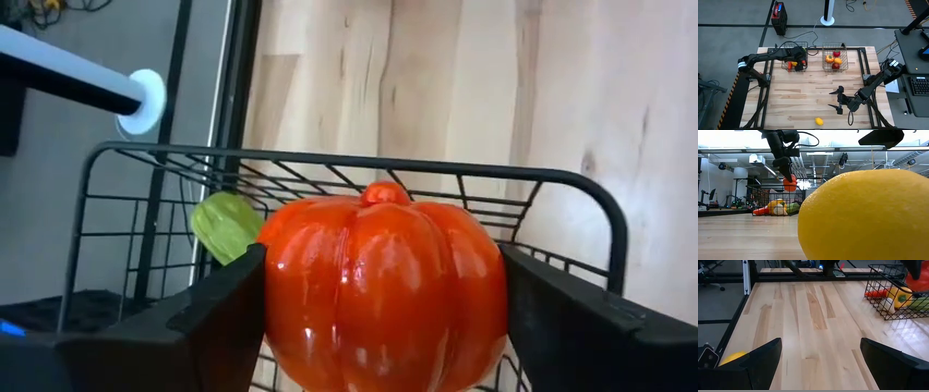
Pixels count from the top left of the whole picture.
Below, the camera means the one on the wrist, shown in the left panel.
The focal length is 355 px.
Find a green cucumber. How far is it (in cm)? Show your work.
Location: (227, 222)
Edge pixels: (203, 244), (249, 201)
Size in pixels = sqrt((249 - 203)^2 + (244 - 201)^2) = 63 px
Physical size ≈ 4.5 cm
Depth = focal length * physical size / size in pixels = 355 * 4.5 / 63 = 25.4 cm
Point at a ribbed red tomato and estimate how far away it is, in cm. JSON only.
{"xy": [381, 288], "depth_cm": 7.8}
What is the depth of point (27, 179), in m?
1.859
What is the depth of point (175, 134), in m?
1.468
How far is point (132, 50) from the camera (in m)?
1.648
